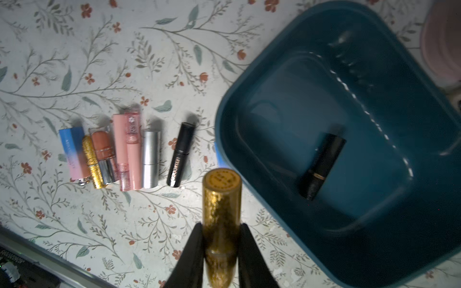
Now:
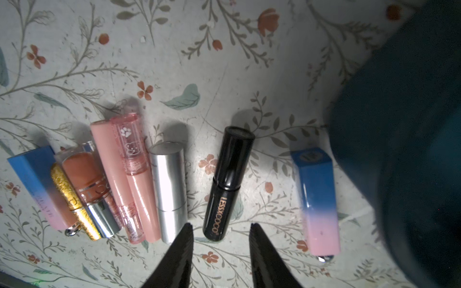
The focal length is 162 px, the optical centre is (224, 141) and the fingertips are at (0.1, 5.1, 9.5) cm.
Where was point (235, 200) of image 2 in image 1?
[185, 163]
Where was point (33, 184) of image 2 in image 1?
[69, 147]
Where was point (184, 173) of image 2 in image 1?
[159, 146]
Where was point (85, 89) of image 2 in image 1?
[112, 97]
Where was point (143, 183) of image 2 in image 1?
[136, 149]
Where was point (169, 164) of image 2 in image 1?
[151, 136]
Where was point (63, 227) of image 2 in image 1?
[79, 177]
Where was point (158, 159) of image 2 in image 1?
[146, 133]
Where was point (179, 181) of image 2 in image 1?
[155, 148]
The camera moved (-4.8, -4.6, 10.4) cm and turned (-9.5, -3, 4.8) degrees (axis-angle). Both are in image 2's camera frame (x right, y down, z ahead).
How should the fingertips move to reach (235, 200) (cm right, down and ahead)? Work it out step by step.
Same point in image 1: (185, 163)
Lens distortion: small
Corrected for the turn = (185, 163) rotated by (9.5, 3, -4.8) degrees = (195, 139)
Parallax in y = 139 − 200 = -61 px
Pixels from centre = 139 − 141 = -2 px
Depth = (focal length × move down − pixels from centre × move ahead) / parallax = (162 × (-4.6) − (-2) × 10.4) / (-61) = (-745.2 − (-20.8)) / (-61) = -724.4 / (-61) = 11.9 cm
Right of the camera ≈ 0.8 cm
Down from the camera ≈ 4.1 cm
Offset = (right, down, depth) − fingertips = (0.8, 4.1, 11.9) − (0.1, 5.1, 9.5) = (0.7, -1.0, 2.4) cm
Would closing now pinch that exact spot? no
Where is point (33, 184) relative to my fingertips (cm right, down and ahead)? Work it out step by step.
Same point in image 1: (69, 147)
Lens distortion: small
Corrected for the turn = (69, 147) rotated by (9.5, 3, -4.8) degrees = (84, 132)
Parallax in y = 132 − 184 = -52 px
Pixels from centre = 132 − 141 = -9 px
Depth = (focal length × move down − pixels from centre × move ahead) / parallax = (162 × (-4.6) − (-9) × 10.4) / (-52) = (-745.2 − (-93.6)) / (-52) = -651.6 / (-52) = 12.5 cm
Right of the camera = (x − centre x) × depth / focal length = (33 − 224) × 12.5 / 162 = -14.7 cm
Down from the camera = (y − centre y) × depth / focal length = (184 − 141) × 12.5 / 162 = 3.3 cm
Offset = (right, down, depth) − fingertips = (-14.7, 3.3, 12.5) − (0.1, 5.1, 9.5) = (-14.8, -1.8, 3.0) cm
Would closing now pinch that exact spot? no
